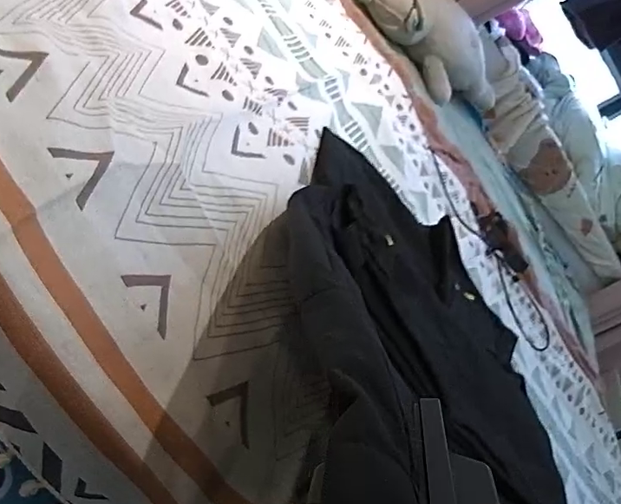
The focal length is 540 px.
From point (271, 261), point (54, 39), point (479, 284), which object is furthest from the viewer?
point (479, 284)

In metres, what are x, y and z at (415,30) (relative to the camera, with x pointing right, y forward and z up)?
(0.247, 1.240, 0.555)

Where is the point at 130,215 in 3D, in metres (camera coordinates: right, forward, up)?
(-0.105, 0.298, 0.021)

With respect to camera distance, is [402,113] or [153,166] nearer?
[153,166]

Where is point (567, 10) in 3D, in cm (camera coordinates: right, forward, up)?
(97.3, 178.1, 97.1)

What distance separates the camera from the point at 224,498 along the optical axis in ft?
0.868

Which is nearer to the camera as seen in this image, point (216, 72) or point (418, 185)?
point (216, 72)

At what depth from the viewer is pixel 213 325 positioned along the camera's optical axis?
0.321m

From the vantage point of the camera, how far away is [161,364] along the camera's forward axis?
0.274 m

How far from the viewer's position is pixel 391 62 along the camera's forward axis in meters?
1.135

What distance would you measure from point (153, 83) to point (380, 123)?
0.484 metres

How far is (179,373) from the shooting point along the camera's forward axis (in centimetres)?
28.1

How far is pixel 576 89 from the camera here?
2097 mm

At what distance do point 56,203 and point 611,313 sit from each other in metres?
2.028

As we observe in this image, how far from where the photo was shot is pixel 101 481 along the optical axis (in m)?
0.243

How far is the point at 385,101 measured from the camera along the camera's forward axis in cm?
90.7

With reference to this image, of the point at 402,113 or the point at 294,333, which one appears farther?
the point at 402,113

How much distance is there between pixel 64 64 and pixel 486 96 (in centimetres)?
148.2

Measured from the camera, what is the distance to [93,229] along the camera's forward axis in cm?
26.9

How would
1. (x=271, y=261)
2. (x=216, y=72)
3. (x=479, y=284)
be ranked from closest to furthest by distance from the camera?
(x=271, y=261) < (x=216, y=72) < (x=479, y=284)

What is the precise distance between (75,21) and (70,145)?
13.9 centimetres

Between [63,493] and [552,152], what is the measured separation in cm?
190.1

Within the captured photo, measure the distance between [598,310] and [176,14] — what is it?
188.2 cm
